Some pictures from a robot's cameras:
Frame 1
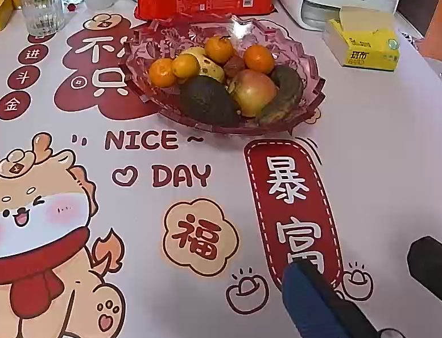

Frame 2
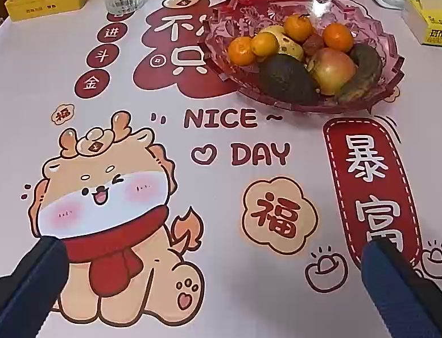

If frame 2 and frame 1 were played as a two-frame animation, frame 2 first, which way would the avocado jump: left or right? Left.
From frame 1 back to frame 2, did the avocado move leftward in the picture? No.
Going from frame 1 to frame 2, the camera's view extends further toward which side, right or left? Left.
